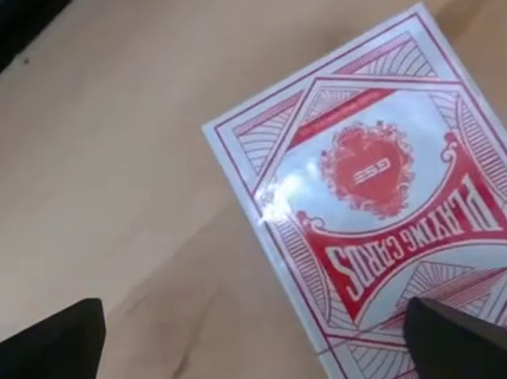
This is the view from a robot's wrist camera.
finger alignment to the card at (414, 251): 40 mm right, then 14 mm up
